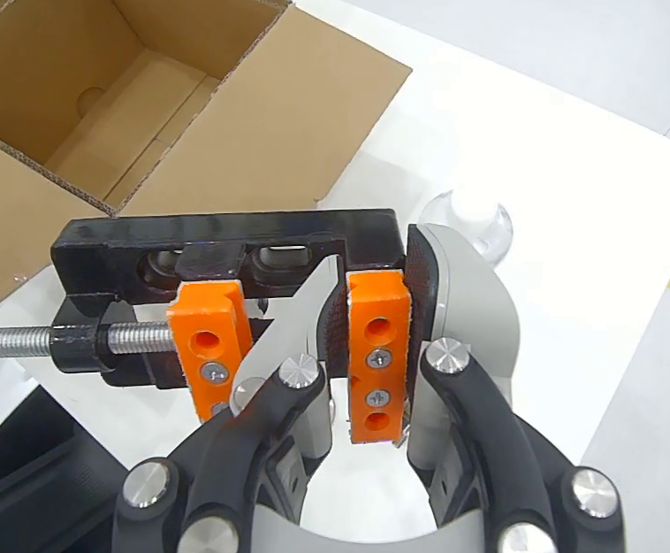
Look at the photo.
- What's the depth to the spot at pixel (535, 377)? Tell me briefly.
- Maybe 38.8 cm.
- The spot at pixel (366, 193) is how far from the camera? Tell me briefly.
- It's roughly 46.8 cm from the lens.
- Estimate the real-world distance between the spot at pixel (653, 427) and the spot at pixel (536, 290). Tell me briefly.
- Somewhere around 73.1 cm.
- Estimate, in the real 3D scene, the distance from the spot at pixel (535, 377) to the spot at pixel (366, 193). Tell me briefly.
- ~24.8 cm
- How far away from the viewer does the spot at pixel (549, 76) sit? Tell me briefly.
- Looks like 120.4 cm.
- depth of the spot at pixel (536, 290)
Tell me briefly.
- That's 40.8 cm.
